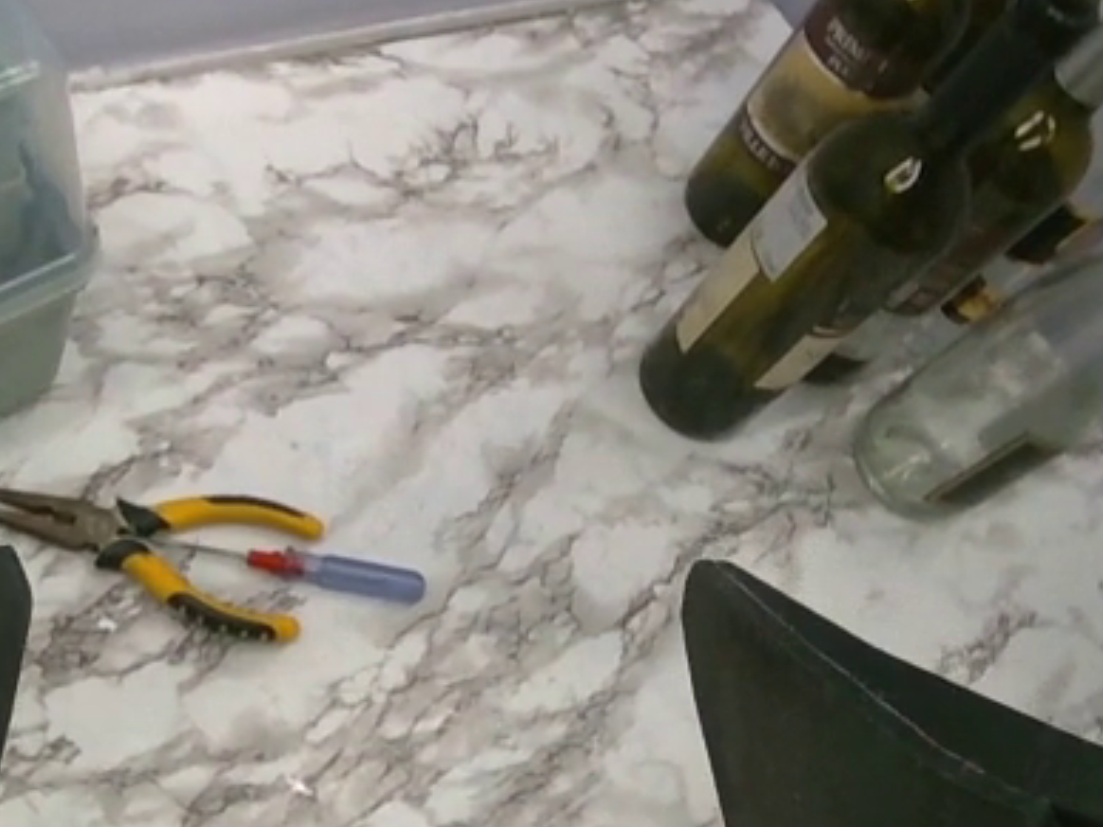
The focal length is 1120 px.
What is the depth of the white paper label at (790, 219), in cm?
54.0
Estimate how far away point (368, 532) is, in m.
0.56
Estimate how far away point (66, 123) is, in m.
0.40
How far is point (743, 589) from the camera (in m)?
0.13
